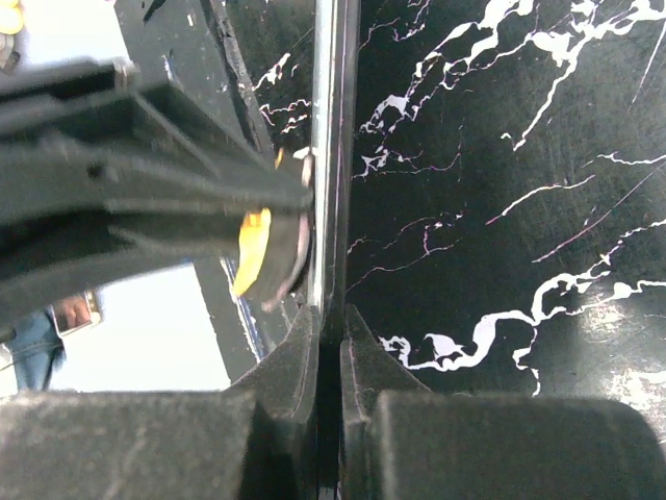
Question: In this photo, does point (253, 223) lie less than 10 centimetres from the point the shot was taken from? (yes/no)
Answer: No

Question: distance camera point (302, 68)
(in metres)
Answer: ~0.302 metres

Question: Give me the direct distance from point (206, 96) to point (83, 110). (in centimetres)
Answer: ~24.3 centimetres

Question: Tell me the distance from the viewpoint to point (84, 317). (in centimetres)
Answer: ~61.7 centimetres

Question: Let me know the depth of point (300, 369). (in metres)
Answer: ~0.090 metres

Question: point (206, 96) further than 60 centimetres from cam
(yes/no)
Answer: No

